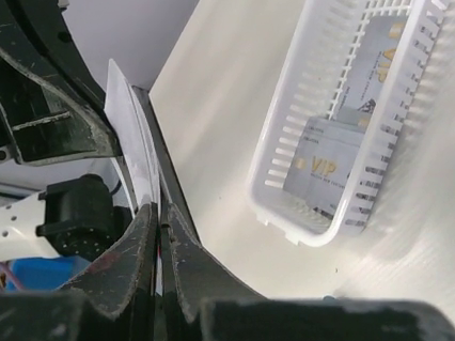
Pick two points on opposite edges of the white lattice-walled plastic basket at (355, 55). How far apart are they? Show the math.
Actual span ≈ 10.2 cm
Edges: (294, 32), (419, 80)
Span in pixels = √((419 − 294)² + (80 − 32)²) = 134 px
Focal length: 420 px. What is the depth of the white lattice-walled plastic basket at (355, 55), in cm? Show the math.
Distance = focal length × actual span ÷ span in pixels = 420 × 10.2 ÷ 134 = 32.0 cm
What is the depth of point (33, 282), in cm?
76.3
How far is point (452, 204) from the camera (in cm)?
25.1
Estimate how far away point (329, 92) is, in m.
0.348
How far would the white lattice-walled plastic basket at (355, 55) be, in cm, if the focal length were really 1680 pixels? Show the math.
Distance = focal length × actual span ÷ span in pixels = 1680 × 10.2 ÷ 134 = 127.9 cm
